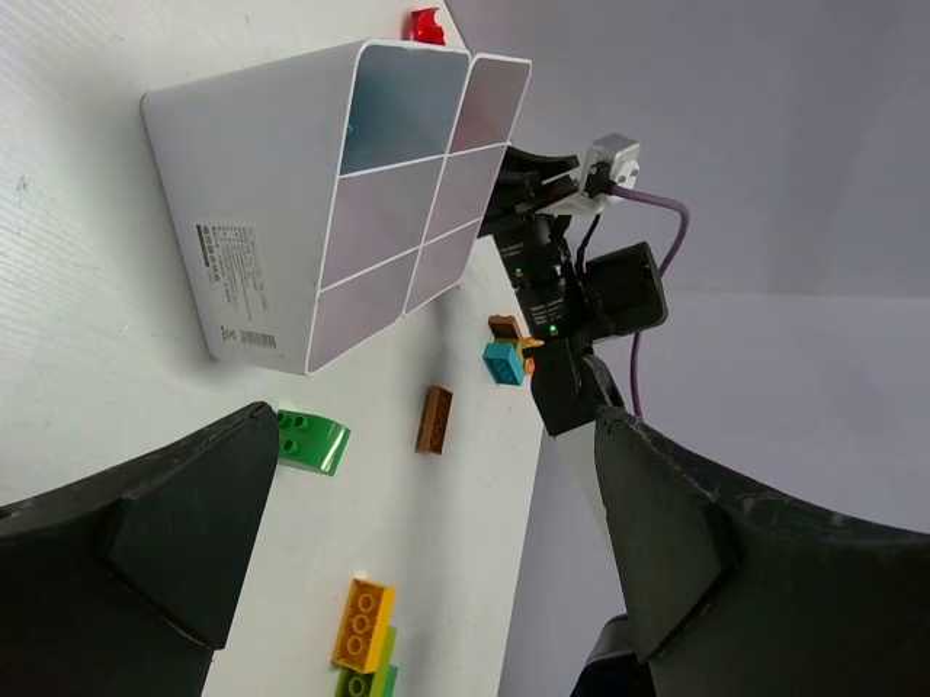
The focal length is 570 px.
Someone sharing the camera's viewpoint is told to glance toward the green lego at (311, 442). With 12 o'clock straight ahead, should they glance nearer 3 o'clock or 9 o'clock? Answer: 9 o'clock
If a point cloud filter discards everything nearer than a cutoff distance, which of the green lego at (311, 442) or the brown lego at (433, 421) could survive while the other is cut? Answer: the brown lego
